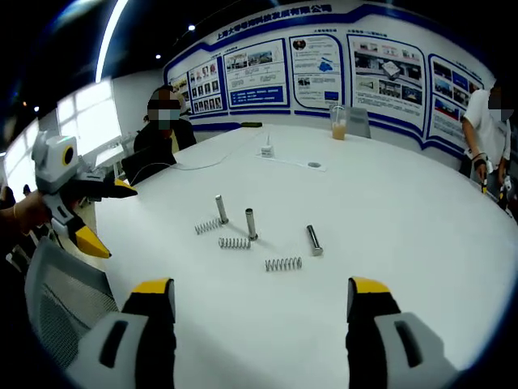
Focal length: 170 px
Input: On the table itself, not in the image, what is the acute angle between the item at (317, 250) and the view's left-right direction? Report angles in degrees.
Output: 85
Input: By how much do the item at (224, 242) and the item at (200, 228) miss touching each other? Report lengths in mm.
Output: 44
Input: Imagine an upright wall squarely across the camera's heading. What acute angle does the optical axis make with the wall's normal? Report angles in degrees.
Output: 32
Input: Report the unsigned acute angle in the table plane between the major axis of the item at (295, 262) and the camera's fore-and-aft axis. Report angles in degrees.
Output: 90
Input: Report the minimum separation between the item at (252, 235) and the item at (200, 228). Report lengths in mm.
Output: 68
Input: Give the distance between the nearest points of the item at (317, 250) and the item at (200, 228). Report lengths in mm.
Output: 159
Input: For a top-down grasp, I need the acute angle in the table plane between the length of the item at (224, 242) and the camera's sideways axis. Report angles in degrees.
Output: 4
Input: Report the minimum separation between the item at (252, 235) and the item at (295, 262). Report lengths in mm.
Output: 52
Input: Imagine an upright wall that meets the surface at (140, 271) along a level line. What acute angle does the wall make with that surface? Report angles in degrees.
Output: 90
